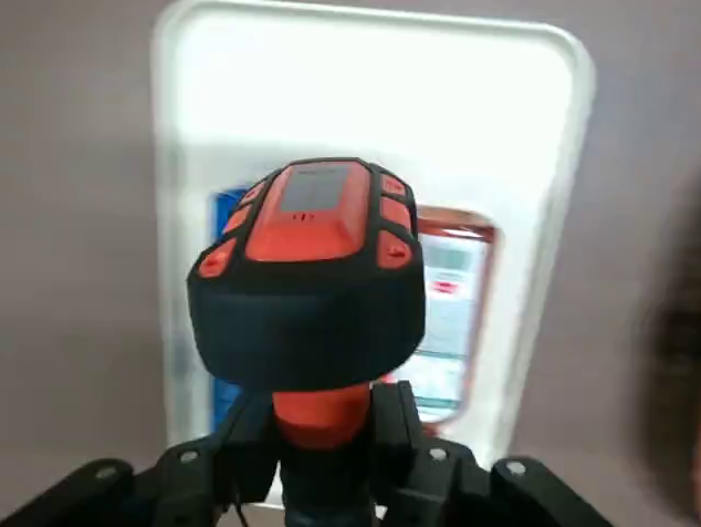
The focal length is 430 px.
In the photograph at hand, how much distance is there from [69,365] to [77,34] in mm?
246

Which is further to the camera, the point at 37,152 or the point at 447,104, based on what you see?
the point at 37,152

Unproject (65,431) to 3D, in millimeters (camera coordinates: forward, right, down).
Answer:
(365, -244, 144)

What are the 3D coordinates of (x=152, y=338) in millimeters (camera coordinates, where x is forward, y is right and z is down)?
(332, -154, 58)

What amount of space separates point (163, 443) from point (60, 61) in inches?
11.68

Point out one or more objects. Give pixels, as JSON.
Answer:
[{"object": "barcode scanner", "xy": [313, 265]}]

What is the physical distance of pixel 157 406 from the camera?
1.146 feet

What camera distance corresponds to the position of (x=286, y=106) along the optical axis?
0.908 feet

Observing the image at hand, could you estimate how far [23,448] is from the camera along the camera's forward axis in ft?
1.226

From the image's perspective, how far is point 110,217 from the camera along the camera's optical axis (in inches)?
12.14

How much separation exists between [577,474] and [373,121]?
1.028 feet

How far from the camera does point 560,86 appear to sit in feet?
0.851

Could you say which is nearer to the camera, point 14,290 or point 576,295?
point 576,295

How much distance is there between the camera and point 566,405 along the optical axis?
318 millimetres

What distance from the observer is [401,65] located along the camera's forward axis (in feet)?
0.867

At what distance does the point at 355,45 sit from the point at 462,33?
2.56 inches

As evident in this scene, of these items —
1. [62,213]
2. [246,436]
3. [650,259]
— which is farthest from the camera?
[62,213]

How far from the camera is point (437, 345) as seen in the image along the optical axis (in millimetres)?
249
